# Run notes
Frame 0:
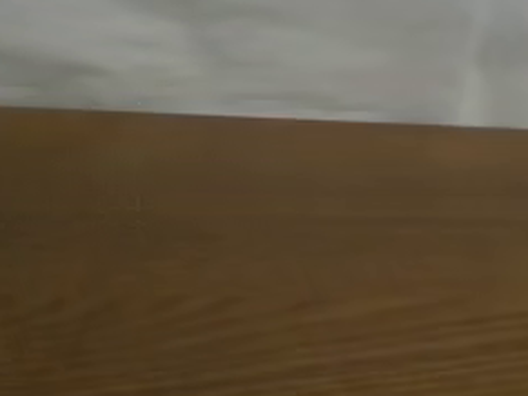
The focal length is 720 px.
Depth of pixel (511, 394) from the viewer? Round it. Around 0.36 m.
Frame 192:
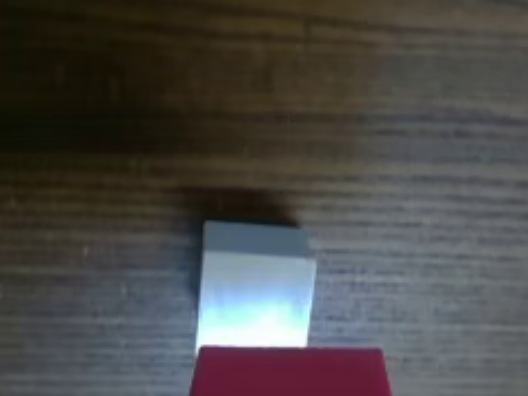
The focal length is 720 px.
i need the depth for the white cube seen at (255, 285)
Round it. It's roughly 0.17 m from the lens.
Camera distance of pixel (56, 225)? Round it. 0.18 m.
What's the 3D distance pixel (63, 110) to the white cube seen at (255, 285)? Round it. ~0.06 m
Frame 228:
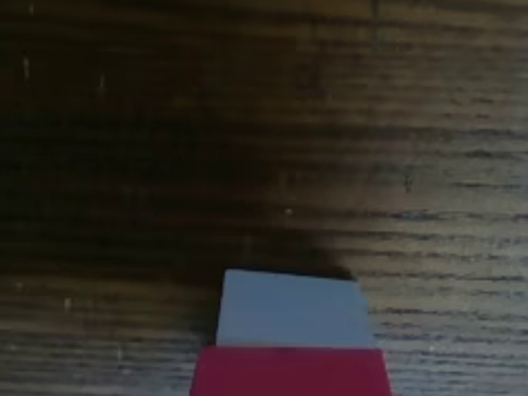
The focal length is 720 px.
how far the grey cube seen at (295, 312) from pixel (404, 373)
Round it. I get 0.04 m.
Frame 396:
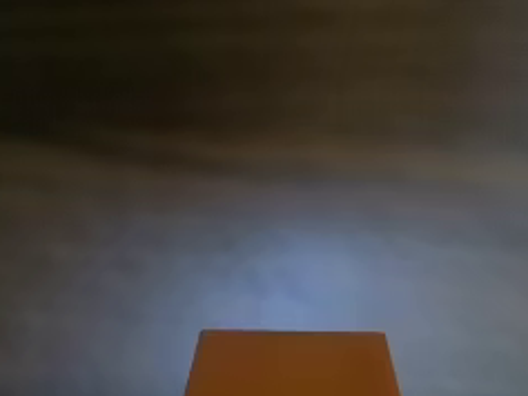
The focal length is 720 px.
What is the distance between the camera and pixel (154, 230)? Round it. It's about 0.20 m away.
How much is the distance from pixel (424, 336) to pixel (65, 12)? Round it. 0.13 m
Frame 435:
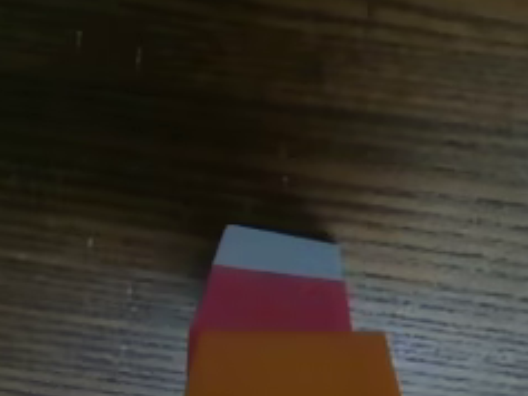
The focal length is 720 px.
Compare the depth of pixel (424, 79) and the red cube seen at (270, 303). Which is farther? Pixel (424, 79) is further away.
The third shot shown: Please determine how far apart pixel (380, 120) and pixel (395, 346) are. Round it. Around 0.05 m.
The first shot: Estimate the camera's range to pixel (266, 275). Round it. 0.44 m.
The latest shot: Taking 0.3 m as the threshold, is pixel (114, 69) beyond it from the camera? no
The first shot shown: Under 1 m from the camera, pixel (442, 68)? yes
